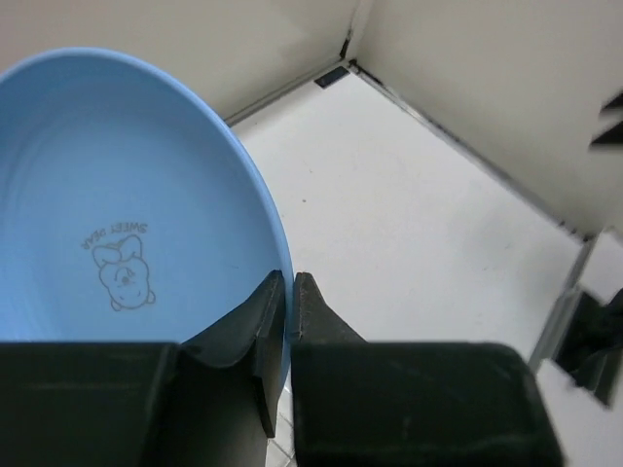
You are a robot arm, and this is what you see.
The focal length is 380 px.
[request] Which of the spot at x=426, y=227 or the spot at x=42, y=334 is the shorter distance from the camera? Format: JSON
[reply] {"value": "spot at x=42, y=334"}
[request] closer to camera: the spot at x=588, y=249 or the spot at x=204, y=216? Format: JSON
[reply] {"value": "spot at x=204, y=216"}
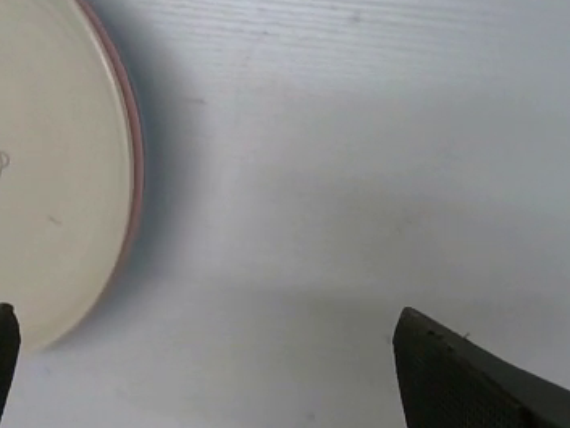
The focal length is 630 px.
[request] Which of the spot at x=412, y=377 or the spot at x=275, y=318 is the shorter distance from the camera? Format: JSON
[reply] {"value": "spot at x=412, y=377"}
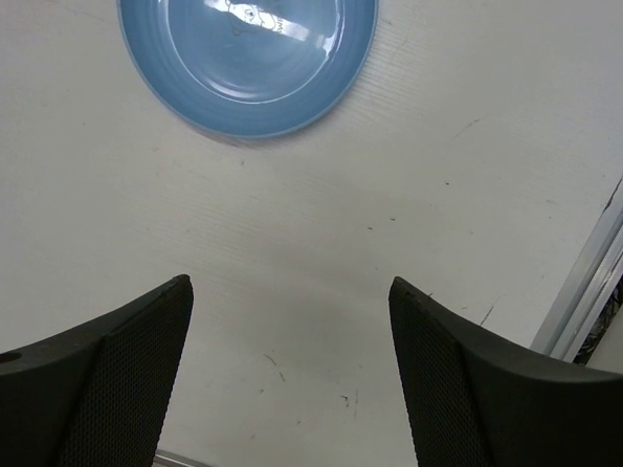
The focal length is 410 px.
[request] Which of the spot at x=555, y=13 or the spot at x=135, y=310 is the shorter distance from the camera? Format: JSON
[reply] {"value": "spot at x=135, y=310"}
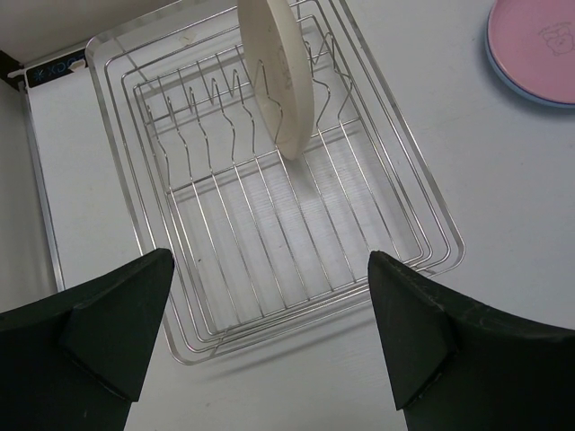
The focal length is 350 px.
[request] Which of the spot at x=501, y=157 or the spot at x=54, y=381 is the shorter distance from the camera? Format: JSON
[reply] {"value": "spot at x=54, y=381"}
